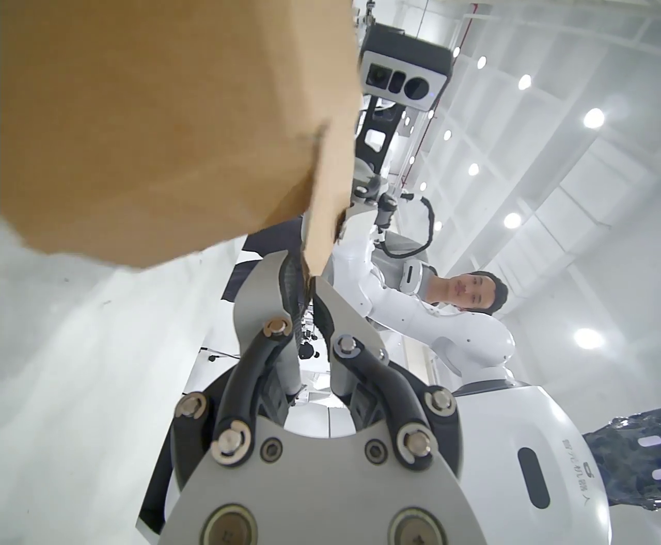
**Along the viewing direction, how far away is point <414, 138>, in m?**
6.61

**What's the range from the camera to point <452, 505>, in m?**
0.05

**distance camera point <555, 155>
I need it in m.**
3.83

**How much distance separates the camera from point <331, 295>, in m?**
0.12

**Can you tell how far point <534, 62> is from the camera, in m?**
3.81

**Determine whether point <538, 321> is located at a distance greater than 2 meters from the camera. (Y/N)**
Y

